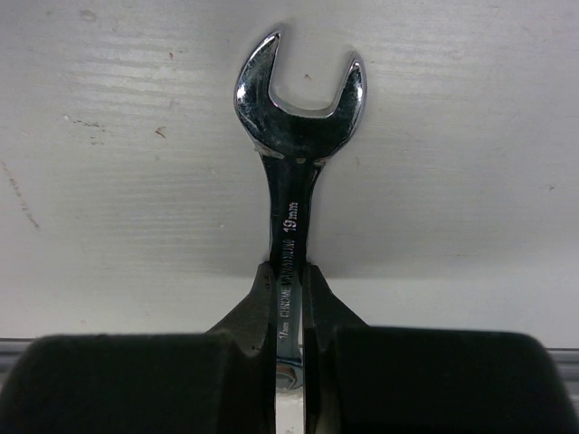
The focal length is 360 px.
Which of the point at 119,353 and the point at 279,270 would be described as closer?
the point at 119,353

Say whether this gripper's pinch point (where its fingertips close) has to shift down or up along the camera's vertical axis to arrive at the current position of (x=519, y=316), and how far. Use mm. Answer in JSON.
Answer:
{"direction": "down", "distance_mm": 23}

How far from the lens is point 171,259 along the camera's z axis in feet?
0.482

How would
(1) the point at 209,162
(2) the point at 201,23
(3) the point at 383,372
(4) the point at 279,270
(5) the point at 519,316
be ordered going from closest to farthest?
(3) the point at 383,372, (2) the point at 201,23, (1) the point at 209,162, (4) the point at 279,270, (5) the point at 519,316

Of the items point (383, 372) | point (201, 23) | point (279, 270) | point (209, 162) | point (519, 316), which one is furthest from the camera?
point (519, 316)

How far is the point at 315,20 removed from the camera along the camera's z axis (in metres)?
0.096

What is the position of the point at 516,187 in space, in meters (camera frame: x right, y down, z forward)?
(0.079, -0.011, 0.126)

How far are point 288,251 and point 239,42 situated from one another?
0.073 m

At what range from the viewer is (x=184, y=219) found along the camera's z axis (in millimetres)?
135

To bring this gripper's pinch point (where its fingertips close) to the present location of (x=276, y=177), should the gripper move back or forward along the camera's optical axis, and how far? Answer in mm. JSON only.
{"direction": "back", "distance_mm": 29}

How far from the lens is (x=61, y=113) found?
0.363ft

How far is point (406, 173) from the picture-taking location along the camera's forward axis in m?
0.123

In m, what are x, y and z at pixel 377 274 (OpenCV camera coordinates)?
(0.036, 0.023, 0.151)

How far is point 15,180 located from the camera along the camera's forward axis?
125mm

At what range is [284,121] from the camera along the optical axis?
0.108 m

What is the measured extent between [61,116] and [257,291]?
0.083 metres

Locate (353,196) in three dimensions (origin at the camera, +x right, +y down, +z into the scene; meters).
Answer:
(0.021, -0.008, 0.129)

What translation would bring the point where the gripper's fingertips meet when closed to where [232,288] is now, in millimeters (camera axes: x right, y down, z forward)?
(-25, 7, 8)

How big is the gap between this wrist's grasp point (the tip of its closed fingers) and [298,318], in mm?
22

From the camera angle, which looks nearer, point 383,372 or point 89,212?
point 383,372

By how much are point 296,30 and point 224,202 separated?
62 mm

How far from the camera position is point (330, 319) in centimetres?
8.7

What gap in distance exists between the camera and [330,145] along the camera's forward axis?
11.2cm

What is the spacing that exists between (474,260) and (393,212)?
0.045 metres

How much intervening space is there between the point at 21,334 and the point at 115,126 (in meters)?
0.135

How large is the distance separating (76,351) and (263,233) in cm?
10.6
